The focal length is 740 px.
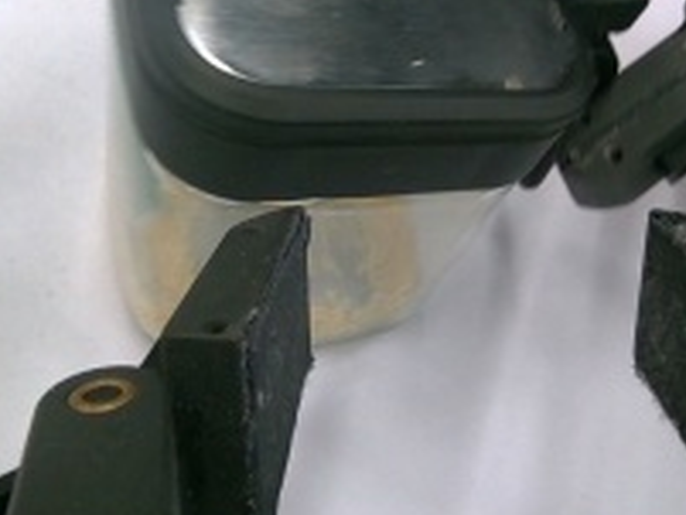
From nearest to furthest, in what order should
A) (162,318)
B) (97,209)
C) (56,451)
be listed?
(56,451) → (162,318) → (97,209)

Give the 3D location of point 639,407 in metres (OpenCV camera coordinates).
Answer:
(0.080, 0.040, 0.193)

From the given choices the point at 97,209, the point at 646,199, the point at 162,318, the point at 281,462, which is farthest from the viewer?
the point at 646,199

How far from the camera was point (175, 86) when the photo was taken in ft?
0.339

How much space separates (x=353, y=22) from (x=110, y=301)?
0.299 feet

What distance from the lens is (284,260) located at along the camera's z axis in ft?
0.297

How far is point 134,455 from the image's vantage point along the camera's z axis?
0.064m

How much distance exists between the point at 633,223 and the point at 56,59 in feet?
0.569

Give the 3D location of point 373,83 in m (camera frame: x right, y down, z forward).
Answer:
(0.005, -0.026, 0.110)

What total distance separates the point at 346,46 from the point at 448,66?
17 mm

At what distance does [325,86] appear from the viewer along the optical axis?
0.107 meters

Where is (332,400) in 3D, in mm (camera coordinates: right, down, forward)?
(-2, 33, 172)

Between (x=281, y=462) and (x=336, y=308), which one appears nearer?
(x=281, y=462)

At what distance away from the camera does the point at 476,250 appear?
0.205m

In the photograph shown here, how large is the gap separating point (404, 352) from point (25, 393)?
0.279ft

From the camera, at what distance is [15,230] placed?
0.175 m

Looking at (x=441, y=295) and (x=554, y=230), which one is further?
(x=554, y=230)

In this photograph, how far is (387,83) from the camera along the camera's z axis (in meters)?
0.110

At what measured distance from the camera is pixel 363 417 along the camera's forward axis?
0.172 meters

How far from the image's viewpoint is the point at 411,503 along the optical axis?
6.50 inches

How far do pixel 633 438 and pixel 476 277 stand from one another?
0.059 metres

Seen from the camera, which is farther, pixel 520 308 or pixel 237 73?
pixel 520 308

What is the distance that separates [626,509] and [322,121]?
13.0 centimetres
